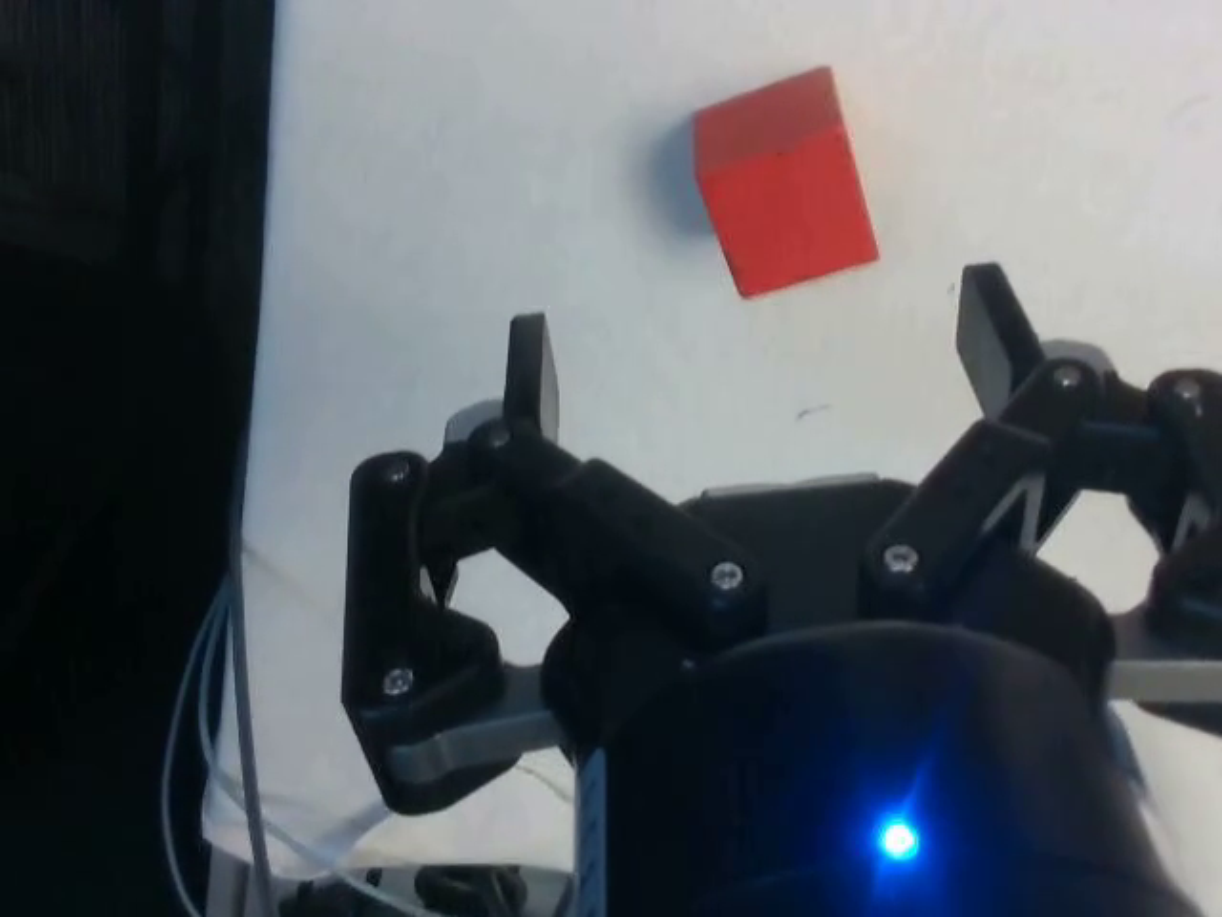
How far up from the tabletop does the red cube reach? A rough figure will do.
around 5 cm

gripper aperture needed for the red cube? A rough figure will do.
around 5 cm

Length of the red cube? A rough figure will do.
around 7 cm

